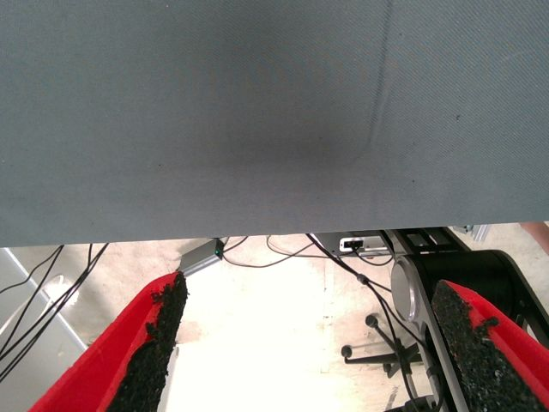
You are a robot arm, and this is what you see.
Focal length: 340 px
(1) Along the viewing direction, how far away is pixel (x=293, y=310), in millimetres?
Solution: about 1767 millimetres
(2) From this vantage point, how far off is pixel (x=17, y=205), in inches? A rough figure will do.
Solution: about 8 inches
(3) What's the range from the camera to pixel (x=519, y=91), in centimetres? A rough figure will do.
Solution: about 18 centimetres
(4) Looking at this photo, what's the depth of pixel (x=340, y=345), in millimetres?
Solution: about 2012 millimetres
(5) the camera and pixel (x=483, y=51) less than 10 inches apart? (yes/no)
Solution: yes
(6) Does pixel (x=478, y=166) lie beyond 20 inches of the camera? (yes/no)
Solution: no
